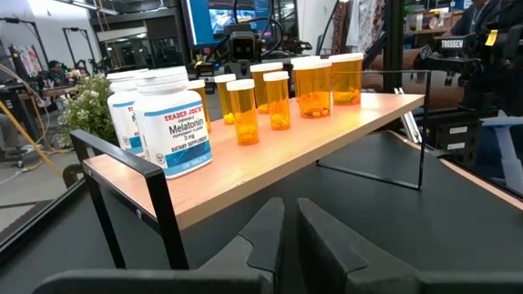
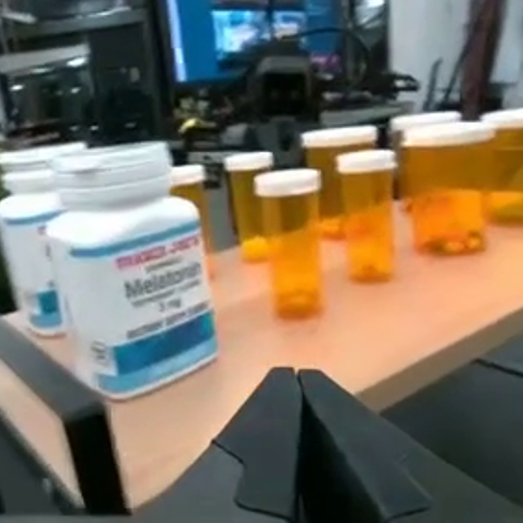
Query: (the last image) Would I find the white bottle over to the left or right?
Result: Left.
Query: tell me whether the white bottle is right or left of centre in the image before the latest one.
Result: Left.
